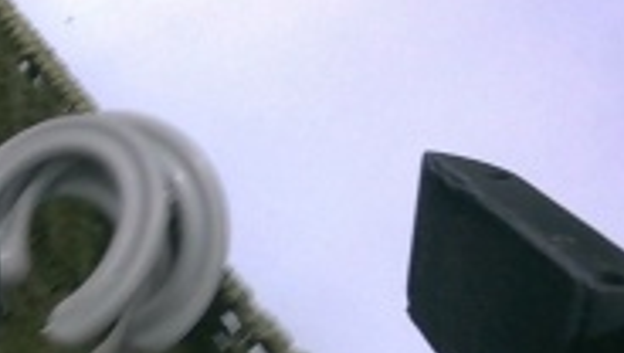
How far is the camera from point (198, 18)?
38.1 cm

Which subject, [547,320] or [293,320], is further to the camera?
[293,320]

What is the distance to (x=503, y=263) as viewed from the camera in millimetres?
91

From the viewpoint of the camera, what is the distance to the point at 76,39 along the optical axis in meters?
0.351

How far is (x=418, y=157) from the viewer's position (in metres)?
0.375

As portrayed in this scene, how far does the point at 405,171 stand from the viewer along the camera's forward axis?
368 mm

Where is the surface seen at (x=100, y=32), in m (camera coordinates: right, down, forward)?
(-0.106, -0.073, 0.357)

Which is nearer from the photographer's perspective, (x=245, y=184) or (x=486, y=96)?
(x=245, y=184)

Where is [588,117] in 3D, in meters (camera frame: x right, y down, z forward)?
(0.140, -0.032, 0.424)

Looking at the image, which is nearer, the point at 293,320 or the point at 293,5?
the point at 293,320

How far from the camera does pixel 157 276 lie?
173 mm

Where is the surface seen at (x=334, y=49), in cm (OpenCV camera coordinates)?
(1.0, -6.7, 39.8)

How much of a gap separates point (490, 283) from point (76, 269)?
20.2 cm

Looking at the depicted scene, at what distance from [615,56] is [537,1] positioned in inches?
2.04

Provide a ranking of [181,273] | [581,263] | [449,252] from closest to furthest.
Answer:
[581,263], [449,252], [181,273]

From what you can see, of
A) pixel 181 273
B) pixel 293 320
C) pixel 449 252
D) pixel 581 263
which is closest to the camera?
pixel 581 263

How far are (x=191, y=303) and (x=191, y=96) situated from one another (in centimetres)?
19.5

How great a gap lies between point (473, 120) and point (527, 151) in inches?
1.16

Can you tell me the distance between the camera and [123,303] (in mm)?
161

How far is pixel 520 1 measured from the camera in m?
0.461

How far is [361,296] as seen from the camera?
1.060 ft

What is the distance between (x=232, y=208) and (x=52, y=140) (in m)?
0.154
